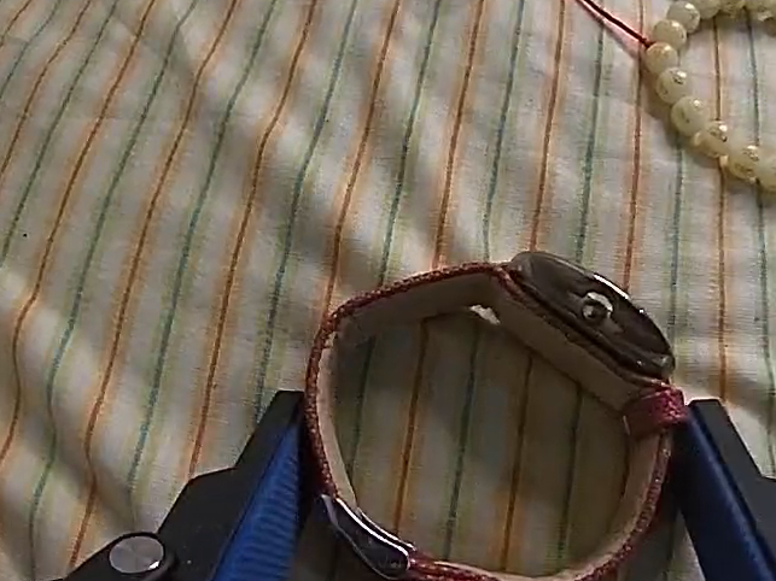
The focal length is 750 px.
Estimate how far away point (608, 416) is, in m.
0.124
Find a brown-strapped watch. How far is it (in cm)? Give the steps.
Pixel: (544, 301)
Opposite edges: (322, 478), (686, 409)
Size in the image = √((686 - 322)² + (478 - 409)²) = 370 px
Actual size ≈ 5.8 cm
Distance from the camera = focal length · actual size / size in the image = 750 · 5.8 / 370 = 11.8 cm
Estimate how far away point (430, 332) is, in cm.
12.7
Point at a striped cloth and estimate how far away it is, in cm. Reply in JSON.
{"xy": [68, 72], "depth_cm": 14.1}
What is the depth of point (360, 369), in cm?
12.3
